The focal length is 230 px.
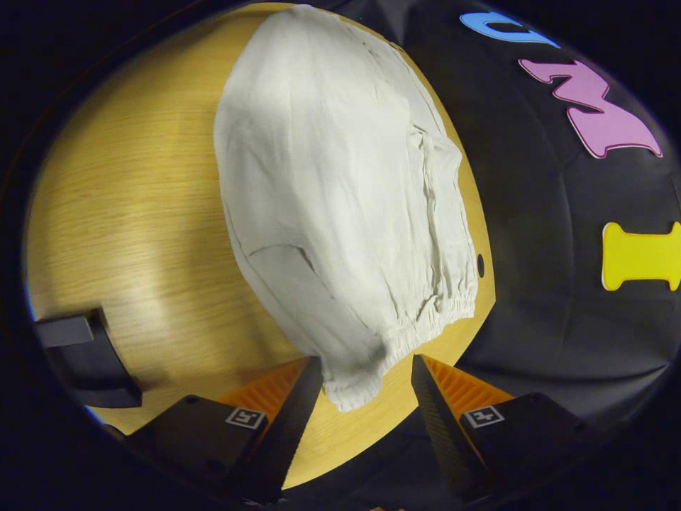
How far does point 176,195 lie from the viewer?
94mm

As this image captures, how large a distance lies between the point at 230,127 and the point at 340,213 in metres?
0.101

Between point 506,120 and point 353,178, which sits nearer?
point 353,178

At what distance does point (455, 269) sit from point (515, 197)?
350mm

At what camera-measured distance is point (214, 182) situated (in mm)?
110

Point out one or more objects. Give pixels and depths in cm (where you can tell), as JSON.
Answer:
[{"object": "dark block", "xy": [87, 351]}, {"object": "trousers", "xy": [332, 178], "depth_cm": 15.1}, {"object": "gathered waistband", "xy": [354, 387], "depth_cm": 13.9}]

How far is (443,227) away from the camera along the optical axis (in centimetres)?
25.9

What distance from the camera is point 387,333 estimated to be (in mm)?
168

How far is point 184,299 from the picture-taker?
94 mm

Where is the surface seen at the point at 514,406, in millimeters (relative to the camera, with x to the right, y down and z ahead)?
(69, 70, 51)

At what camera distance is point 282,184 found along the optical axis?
0.128 meters

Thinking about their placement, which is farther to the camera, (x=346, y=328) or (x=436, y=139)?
(x=436, y=139)

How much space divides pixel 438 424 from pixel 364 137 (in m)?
0.244

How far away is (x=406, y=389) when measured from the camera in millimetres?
189

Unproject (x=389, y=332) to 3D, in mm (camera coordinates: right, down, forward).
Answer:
(39, 70, 169)

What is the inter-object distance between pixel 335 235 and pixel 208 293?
0.087 m

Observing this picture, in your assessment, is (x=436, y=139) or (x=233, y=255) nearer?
(x=233, y=255)

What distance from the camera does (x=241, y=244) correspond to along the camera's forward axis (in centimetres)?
11.8
